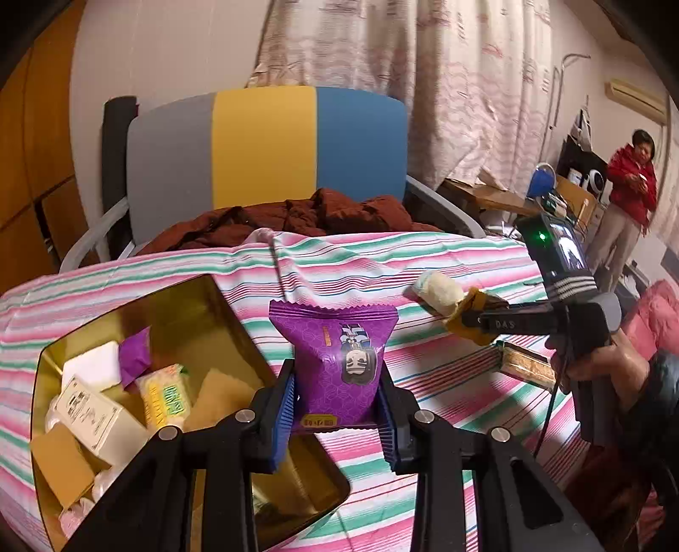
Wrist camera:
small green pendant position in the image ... No small green pendant visible.
distance from camera to the gold tin box at (204, 314) ... 0.301 meters.
chair in view ... Yes.
Euclidean distance the point at (231, 243) to the point at (332, 491) ... 0.569 meters.
the point at (491, 415) distance from the point at (249, 164) ... 0.934 meters.
foreground pick, the purple snack packet at (338, 361) vs the point at (258, 280) ... The purple snack packet at (338, 361).
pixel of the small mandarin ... No small mandarin visible.
